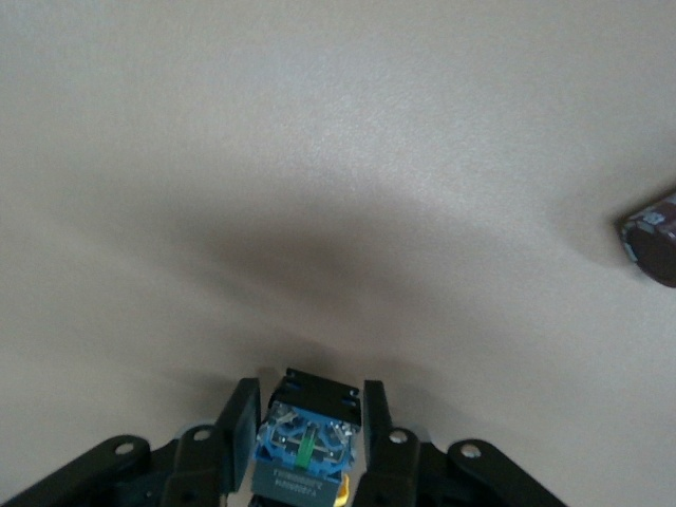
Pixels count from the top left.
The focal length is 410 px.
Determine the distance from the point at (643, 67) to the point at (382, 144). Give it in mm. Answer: I'd say 100 mm.
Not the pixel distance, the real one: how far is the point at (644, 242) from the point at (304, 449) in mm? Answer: About 143 mm apart.
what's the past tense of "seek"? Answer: sought
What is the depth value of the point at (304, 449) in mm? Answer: That's 148 mm.
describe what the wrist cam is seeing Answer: Two black gripper fingers come in from the bottom, with a small blue, black and grey block between them. A dark, rounded item is cut off by the right edge. The rest is a bare, pale surface with soft shadows on it.
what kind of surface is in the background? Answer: a plain, pale beige-grey surface
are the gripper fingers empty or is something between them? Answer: There is something between the fingers, a small blocky item.
